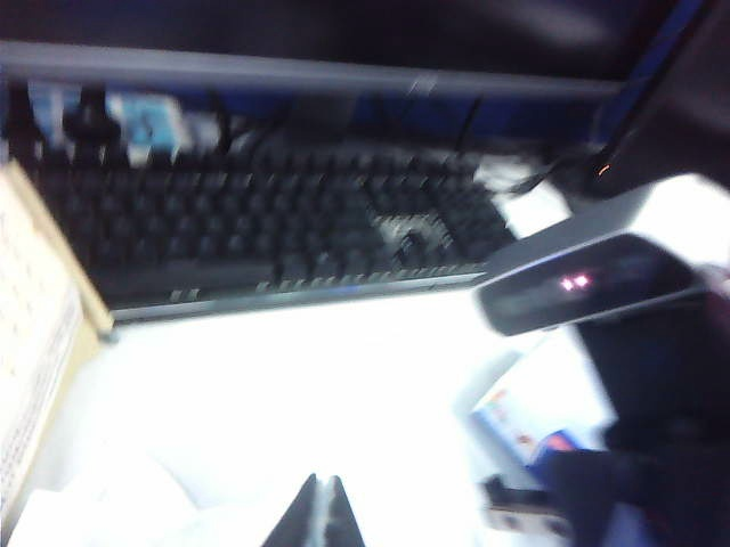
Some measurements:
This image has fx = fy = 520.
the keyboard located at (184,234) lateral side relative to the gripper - Left.
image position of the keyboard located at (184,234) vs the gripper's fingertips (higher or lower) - Higher.
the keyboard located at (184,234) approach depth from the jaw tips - 24.8 centimetres.
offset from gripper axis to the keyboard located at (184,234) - Left: 12.0 centimetres, down: 6.4 centimetres.
